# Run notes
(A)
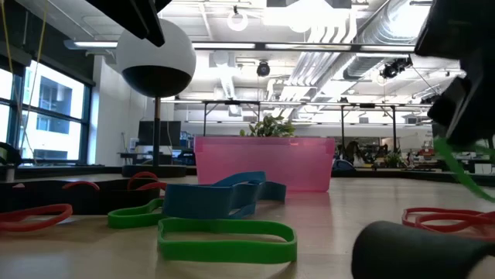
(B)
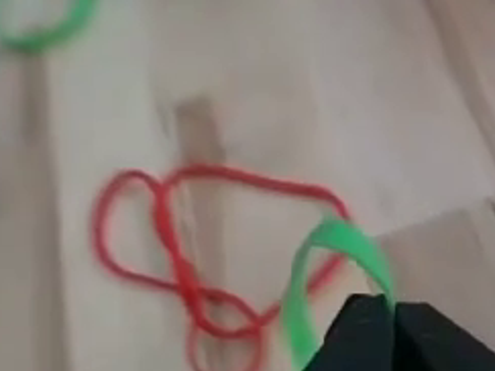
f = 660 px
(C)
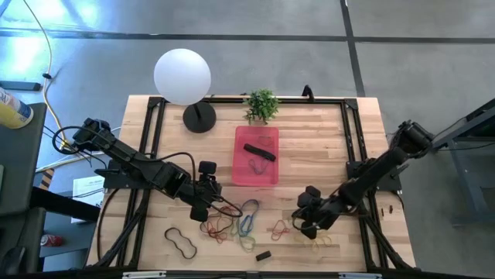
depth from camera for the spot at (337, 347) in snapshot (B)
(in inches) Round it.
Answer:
3 inches.
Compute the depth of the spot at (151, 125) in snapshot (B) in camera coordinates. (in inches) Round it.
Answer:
8 inches.
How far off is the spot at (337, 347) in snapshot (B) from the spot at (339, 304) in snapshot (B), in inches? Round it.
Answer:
3 inches.
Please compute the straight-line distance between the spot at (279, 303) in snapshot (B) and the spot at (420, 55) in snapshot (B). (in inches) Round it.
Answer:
3 inches.
